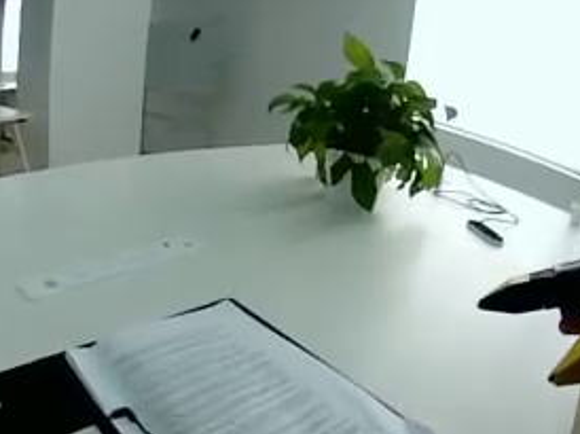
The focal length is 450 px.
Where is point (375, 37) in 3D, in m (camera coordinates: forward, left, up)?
(2.591, -0.552, 1.125)

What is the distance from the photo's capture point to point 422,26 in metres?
2.44

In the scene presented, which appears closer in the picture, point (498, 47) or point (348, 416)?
point (348, 416)

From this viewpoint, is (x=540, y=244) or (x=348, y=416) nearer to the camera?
(x=348, y=416)

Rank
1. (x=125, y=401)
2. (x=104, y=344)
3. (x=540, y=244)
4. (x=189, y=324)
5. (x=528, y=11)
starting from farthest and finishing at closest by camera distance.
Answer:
(x=528, y=11)
(x=540, y=244)
(x=189, y=324)
(x=104, y=344)
(x=125, y=401)

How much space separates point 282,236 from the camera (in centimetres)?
78.1

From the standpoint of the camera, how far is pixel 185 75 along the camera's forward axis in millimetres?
3500

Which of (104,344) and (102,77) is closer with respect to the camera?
(104,344)

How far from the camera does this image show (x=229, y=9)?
124.02 inches

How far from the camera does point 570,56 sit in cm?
197.1

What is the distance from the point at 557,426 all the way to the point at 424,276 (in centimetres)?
35.7

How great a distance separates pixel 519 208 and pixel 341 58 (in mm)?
1673

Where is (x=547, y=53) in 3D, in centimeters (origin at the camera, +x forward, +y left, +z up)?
(205.2, -142.4, 94.9)

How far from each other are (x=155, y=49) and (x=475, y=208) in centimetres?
326.7

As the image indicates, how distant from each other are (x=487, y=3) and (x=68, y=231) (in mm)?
2493

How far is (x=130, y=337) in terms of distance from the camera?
1.385ft

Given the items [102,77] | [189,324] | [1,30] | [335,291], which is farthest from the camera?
[1,30]

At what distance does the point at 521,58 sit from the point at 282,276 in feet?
7.35

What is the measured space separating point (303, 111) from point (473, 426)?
774 millimetres

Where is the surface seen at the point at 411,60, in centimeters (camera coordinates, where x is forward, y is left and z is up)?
(252.3, -74.6, 95.9)

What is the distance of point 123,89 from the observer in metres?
2.88

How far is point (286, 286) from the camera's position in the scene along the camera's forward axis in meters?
0.60

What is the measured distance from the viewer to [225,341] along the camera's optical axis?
1.470 ft
